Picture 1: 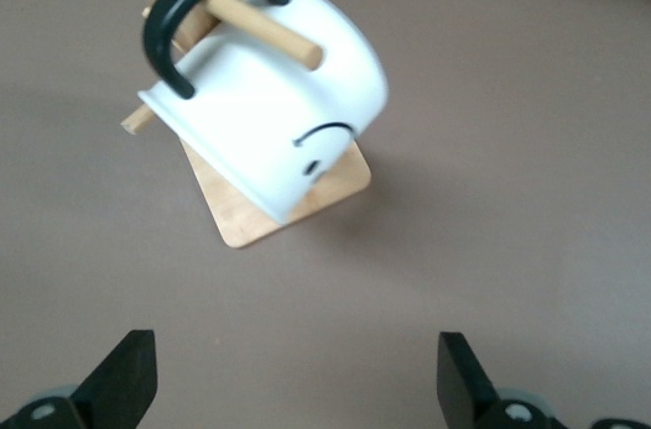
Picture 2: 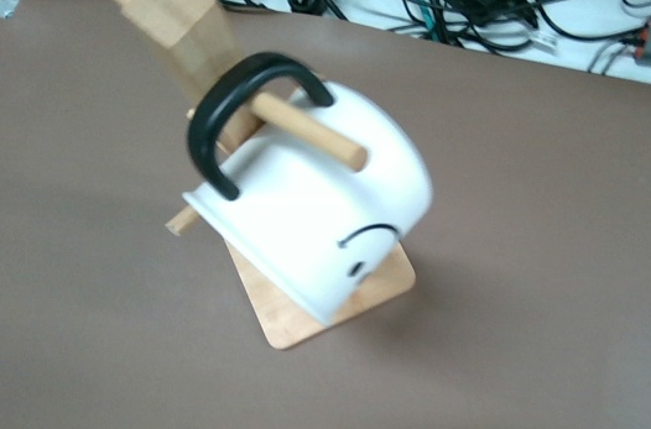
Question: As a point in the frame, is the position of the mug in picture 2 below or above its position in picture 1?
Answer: Below.

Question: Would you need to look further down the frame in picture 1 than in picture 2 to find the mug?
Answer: No.

